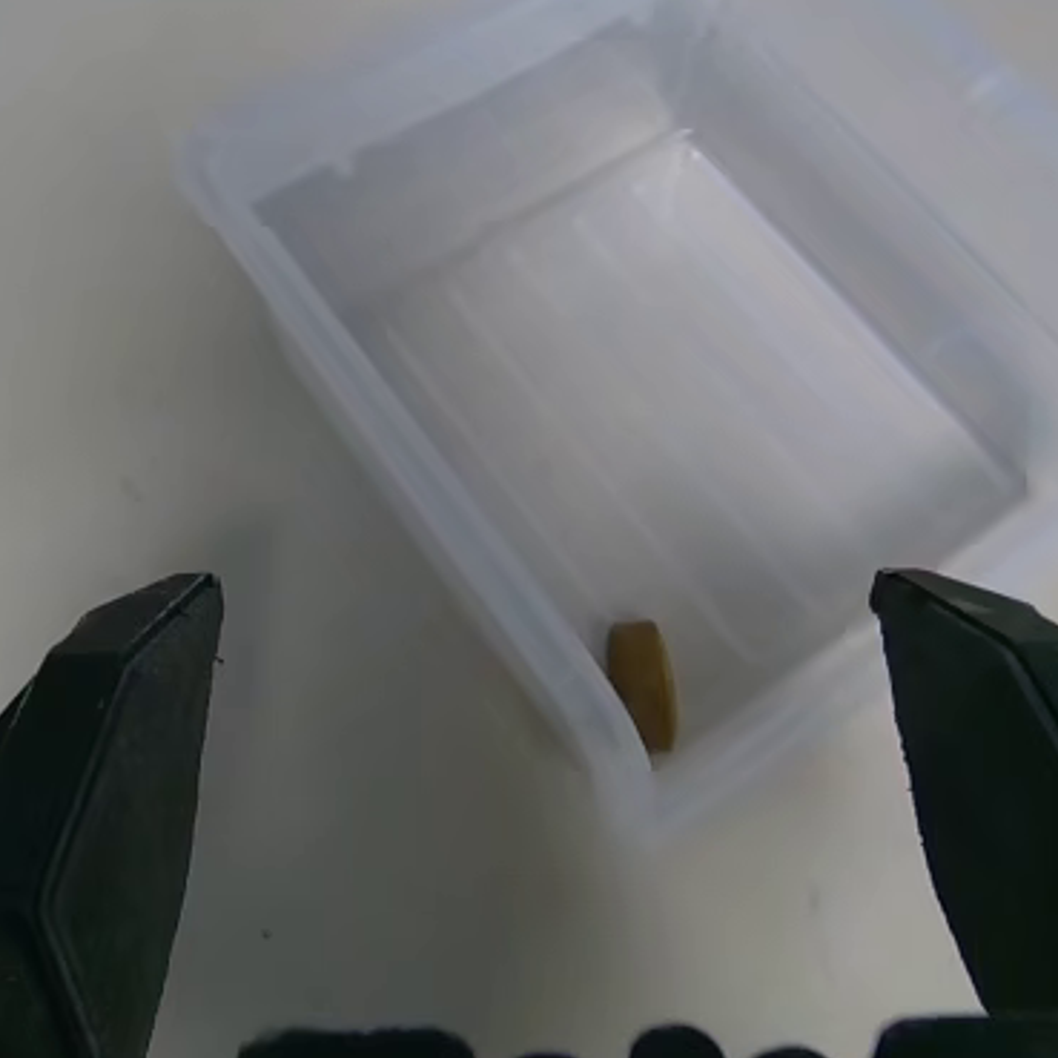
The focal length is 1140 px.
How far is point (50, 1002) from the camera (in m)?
0.079
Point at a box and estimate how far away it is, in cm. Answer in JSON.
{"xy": [709, 348], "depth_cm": 19.5}
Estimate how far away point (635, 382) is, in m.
0.192
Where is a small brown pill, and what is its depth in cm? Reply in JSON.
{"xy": [643, 678], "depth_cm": 16.8}
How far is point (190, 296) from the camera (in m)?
0.199
